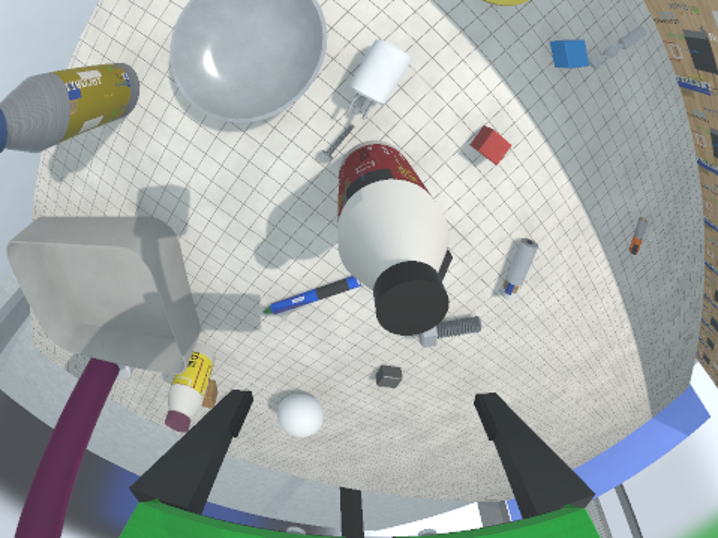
Where along the depth axis is the bottle seen at <391, 237>, counting from the camera, in inches? No need to be exact. Number only.
5

Estimate depth: the battery seen at <519, 269>. In inches, please. No need to be exact. Number only.
12

What's the range from the camera to the surface at <317, 122>, in inches? No need to be exact. Number only.
9

Camera-to-bolt seen at <336, 144> range, in inches? No need to be exact. Number only.
10

is the marker seen at <314, 295> nearer to camera compared to the bowl seen at <248, 47>
Reply YES or NO.
NO.

